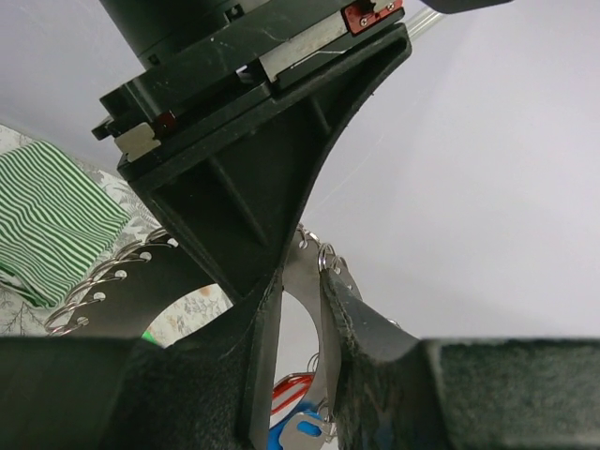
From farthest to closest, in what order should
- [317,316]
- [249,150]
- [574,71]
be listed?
[574,71]
[317,316]
[249,150]

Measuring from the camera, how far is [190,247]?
124 millimetres

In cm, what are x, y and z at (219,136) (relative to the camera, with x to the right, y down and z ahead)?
(-2.4, -2.6, 10.3)

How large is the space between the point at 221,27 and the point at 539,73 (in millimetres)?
772

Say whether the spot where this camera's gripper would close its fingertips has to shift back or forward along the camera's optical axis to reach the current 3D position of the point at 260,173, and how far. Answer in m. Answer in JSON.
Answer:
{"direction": "back", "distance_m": 0.023}

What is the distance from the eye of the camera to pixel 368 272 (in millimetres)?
716

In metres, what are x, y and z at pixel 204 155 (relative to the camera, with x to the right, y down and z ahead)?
(-0.028, -0.021, 0.105)

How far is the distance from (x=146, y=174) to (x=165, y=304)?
0.066m

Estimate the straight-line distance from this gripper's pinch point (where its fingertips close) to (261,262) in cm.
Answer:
1.8

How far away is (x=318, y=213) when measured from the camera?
805mm

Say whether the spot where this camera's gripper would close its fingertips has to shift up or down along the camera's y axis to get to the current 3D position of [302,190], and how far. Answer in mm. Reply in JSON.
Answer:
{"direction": "up", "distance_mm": 33}

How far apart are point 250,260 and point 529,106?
721 mm

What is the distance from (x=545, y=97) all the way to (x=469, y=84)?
5.43 inches

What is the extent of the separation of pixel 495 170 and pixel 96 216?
69.7cm

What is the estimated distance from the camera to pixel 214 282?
5.95 inches

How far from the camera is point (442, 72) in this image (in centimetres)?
76.3

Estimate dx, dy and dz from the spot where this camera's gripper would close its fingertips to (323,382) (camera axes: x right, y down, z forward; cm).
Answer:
(1.1, 5.7, 3.0)

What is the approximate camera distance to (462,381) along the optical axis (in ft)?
0.105

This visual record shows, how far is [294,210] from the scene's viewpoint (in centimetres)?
13.8

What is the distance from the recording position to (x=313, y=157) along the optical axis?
0.422 ft

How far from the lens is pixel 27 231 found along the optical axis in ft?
1.567

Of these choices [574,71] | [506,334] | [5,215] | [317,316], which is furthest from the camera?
[574,71]

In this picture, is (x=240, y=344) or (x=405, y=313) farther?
(x=405, y=313)

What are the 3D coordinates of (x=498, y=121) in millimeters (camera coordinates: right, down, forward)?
(366, -203, 683)

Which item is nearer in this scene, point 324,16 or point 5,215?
point 324,16

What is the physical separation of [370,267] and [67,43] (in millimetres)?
641

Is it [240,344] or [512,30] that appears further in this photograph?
[512,30]
